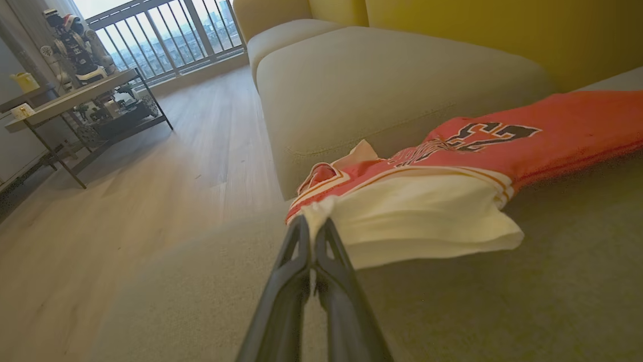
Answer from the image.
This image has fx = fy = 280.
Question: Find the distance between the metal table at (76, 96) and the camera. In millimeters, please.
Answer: Around 1372 mm

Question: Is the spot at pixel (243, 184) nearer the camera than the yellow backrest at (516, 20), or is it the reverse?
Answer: The yellow backrest at (516, 20)

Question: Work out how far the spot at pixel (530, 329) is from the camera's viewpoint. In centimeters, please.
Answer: Around 16 cm

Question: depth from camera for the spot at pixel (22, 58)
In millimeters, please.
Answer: Around 2043 mm

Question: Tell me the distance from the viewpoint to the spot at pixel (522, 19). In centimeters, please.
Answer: Around 58 cm

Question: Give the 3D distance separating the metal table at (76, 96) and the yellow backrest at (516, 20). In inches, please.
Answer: Around 74 in

